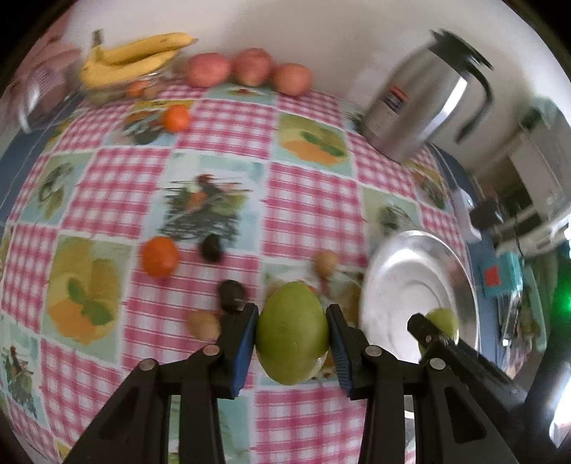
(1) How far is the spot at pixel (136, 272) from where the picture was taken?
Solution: 6.6 inches
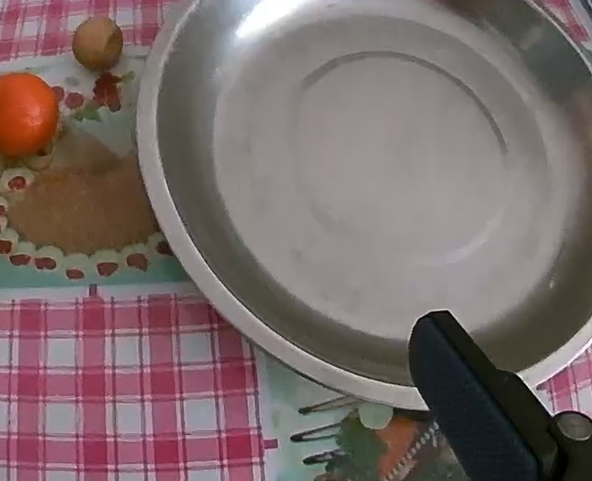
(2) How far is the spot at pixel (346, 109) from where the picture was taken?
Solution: 9.6 inches
